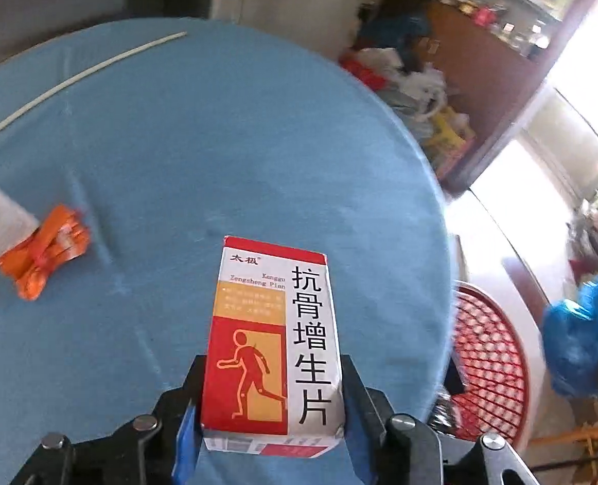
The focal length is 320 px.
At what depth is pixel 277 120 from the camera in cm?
34.7

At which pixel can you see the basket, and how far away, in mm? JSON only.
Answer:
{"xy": [492, 356], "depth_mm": 364}

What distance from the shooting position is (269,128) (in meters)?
0.33

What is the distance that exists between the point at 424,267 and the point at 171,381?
0.780 ft

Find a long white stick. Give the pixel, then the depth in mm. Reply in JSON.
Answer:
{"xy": [24, 109], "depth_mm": 264}

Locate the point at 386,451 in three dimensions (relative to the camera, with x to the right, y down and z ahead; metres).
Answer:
(0.024, 0.051, 0.064)

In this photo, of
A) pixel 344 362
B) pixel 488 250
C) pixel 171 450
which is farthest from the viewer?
pixel 488 250

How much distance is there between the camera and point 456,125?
122.0cm

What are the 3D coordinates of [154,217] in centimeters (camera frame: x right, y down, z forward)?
(-11.4, -2.3, 23.1)

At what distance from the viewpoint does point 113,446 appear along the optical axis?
5.2cm

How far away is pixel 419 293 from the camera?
0.26 meters

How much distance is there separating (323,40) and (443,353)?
105.8cm

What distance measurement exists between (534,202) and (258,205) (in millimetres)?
2434

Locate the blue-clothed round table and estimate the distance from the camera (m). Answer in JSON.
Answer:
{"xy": [168, 146], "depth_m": 0.279}

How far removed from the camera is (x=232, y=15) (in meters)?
0.69

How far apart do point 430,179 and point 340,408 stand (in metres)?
0.34

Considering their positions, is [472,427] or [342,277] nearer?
[342,277]

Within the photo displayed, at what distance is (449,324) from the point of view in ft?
0.84

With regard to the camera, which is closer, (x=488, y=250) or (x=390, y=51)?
(x=390, y=51)

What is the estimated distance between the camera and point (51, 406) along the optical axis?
13.3cm
